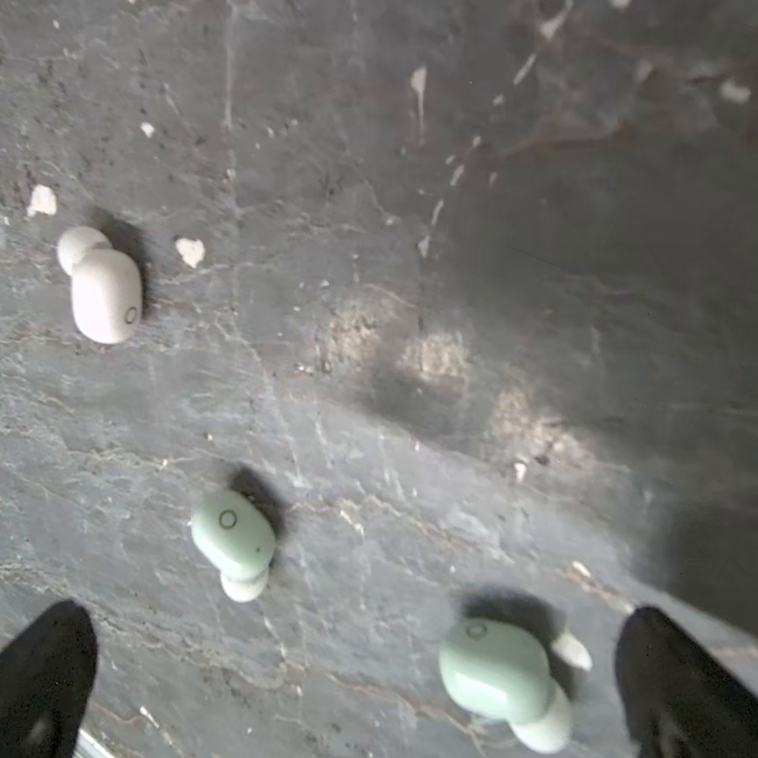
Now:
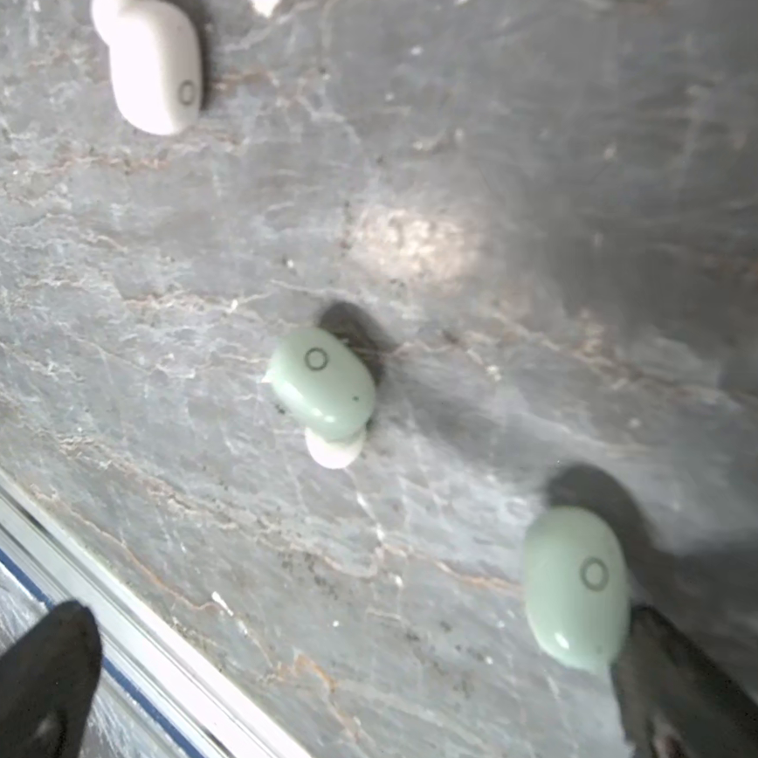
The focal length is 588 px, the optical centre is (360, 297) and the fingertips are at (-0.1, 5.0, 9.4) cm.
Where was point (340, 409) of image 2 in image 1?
[246, 557]
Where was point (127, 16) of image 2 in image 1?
[86, 263]
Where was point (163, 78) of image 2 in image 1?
[113, 306]
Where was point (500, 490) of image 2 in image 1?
[370, 616]
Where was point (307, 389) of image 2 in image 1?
[221, 540]
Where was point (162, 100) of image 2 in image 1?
[111, 322]
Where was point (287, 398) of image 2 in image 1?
[205, 544]
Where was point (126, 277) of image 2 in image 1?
[71, 432]
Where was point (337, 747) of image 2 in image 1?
out of view
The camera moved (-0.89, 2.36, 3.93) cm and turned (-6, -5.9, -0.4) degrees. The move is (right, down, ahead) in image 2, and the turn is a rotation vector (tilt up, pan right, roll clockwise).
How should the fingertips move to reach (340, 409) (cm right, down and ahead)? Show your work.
In image 1: (246, 557)
Lens distortion: small, but non-square pixels can throw off triangulation
Depth ≈ 10.5 cm
Right of the camera = (x - centre x) * depth / focal length = (340 - 360) * 10.5 / 588 = -0.4 cm
Down from the camera = (y - centre y) * depth / focal length = (409 - 297) * 10.5 / 588 = 2.0 cm
Offset = (right, down, depth) - fingertips = (-0.4, 2.0, 10.5) - (-0.1, 5.0, 9.4) = (-0.3, -3.0, 1.1) cm
Between the fingers? no
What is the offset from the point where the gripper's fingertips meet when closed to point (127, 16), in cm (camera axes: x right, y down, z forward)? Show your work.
In image 1: (86, 263)
Lens distortion: small
Corrected for the turn = (86, 263) rotated by (6, 5.9, 0.4) degrees = (154, 202)
Shift in y = 202 - 16 = 186 px
Pixels from centre = 202 - 297 = -95 px
Depth = (focal length * move down - pixels from centre * move ahead) / shift = (588 * 2.36 - (-95) * 3.93) / 186 = (1387.68 - (-373.35)) / 186 = 1761.03 / 186 = 9.5 cm
Right of the camera ≈ -3.7 cm
Down from the camera ≈ -4.2 cm
Offset = (right, down, depth) - fingertips = (-3.7, -4.2, 9.5) - (-0.1, 5.0, 9.4) = (-3.6, -9.2, 0.1) cm
Between the fingers? no
